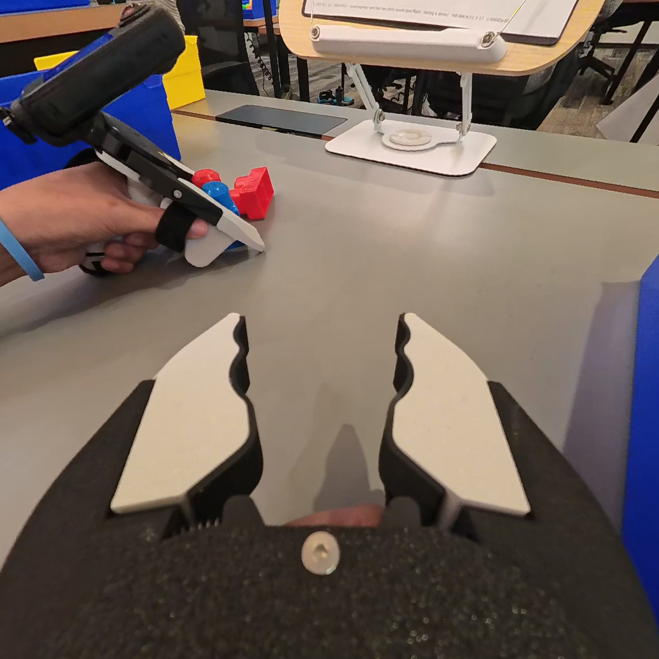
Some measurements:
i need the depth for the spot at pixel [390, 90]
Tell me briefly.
Roughly 249.5 cm.
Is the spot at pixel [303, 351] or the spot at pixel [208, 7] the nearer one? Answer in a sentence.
It's the spot at pixel [303, 351].
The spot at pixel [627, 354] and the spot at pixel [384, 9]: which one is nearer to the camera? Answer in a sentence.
The nearer one is the spot at pixel [627, 354].
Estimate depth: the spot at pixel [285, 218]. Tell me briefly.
Somewhere near 35.6 cm.
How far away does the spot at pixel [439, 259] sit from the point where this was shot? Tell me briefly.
Close to 29.6 cm.
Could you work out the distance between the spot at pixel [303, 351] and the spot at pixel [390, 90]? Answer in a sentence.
It comes to 299.1 cm.
